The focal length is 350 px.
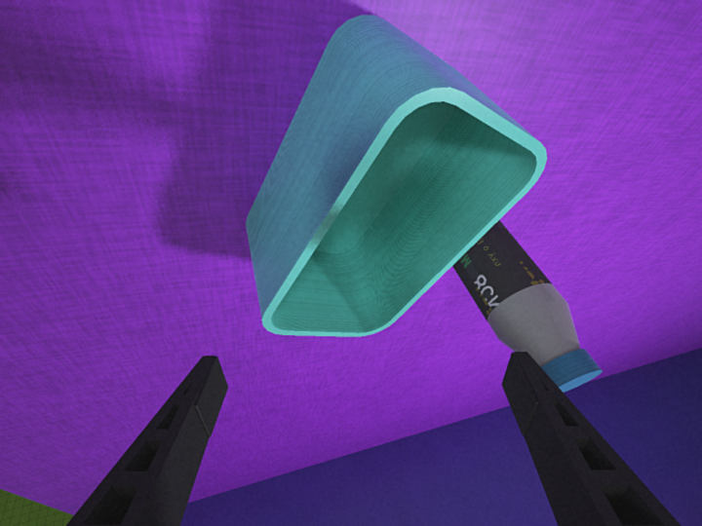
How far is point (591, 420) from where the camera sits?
38.83 inches

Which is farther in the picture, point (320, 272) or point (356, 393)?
point (356, 393)

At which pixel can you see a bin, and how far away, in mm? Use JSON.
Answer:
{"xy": [399, 196], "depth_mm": 222}

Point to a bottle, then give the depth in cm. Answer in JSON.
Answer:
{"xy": [525, 307], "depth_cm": 20.7}

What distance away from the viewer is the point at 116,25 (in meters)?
0.13

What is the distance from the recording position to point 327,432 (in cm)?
62.1

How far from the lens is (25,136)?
0.14 m

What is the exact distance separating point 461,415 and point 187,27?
934mm

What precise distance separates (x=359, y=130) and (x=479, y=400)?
0.82 metres

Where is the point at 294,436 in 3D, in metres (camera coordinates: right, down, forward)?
(-0.092, 0.286, 0.580)

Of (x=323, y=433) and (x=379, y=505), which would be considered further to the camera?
(x=379, y=505)

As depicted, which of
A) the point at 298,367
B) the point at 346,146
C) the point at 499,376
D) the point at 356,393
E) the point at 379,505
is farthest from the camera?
the point at 379,505

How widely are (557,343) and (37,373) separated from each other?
354mm

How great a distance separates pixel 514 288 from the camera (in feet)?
0.70

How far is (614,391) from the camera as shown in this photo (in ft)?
3.50

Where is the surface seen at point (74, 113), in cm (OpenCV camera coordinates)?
(-11.2, -6.1, 14.3)

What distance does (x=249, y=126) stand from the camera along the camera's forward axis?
0.17m

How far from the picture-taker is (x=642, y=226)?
0.38m

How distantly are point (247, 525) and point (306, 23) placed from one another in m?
0.85
